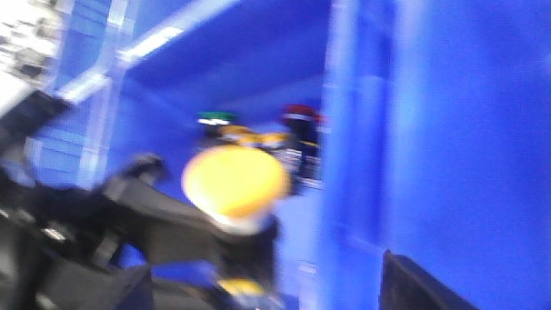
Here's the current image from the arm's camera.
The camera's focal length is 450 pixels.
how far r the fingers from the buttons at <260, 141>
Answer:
The fingertips are 43.6 centimeters from the buttons at <260, 141>.
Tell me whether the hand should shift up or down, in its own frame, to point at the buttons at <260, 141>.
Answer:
For pointing at the buttons at <260, 141>, the required vertical shift in the gripper's frame is down.
